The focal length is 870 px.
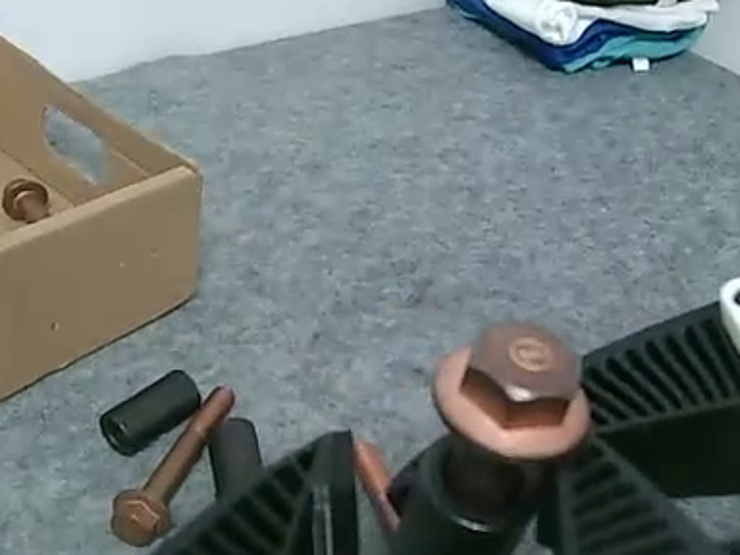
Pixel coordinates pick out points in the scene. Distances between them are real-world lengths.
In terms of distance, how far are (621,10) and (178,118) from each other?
33.7 cm

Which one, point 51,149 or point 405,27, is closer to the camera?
point 51,149

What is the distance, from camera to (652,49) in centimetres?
65.8

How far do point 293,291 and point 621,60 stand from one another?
37.4cm

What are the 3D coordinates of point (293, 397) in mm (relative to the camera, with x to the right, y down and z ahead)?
(-30, 48, 343)

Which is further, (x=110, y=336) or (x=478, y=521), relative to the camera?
(x=110, y=336)

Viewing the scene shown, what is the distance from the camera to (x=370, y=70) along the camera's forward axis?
570mm

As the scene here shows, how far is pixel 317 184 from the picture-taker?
1.504 ft

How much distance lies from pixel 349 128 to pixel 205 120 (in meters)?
0.081

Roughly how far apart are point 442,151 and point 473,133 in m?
0.032

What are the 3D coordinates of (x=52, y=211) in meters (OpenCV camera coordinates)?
(-0.145, -0.030, 0.410)

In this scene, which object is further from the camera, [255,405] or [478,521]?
[255,405]

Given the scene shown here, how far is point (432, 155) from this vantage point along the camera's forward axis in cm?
49.7

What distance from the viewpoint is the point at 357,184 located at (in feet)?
1.522

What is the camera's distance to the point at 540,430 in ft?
0.387

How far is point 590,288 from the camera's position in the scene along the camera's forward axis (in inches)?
16.60

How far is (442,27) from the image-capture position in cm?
63.8
